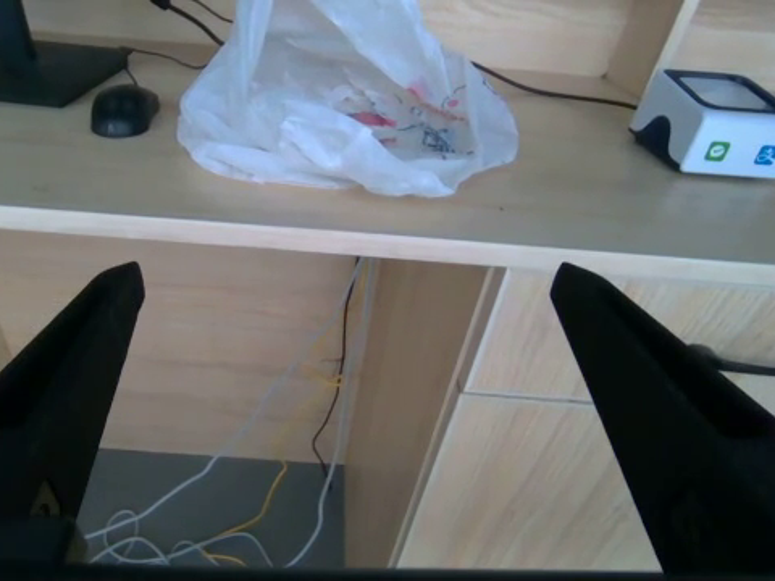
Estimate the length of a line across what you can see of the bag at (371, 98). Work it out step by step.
Actual size ≈ 29.7 cm
Edges: (183, 98), (499, 98)
Apparent size = 499 − 183 = 316 px
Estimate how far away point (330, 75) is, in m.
0.60
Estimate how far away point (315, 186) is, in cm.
41.3
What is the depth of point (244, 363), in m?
1.12
